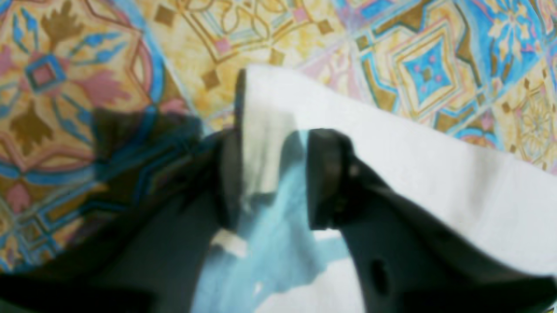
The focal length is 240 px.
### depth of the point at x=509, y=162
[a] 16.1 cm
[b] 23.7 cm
a

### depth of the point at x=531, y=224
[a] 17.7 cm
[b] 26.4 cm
a

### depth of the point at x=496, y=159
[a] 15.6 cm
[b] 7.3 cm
a

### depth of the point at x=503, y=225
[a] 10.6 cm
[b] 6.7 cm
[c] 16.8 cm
c

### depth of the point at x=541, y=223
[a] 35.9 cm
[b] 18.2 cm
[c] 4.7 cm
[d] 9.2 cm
b

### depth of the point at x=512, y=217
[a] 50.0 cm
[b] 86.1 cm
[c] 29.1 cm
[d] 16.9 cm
d

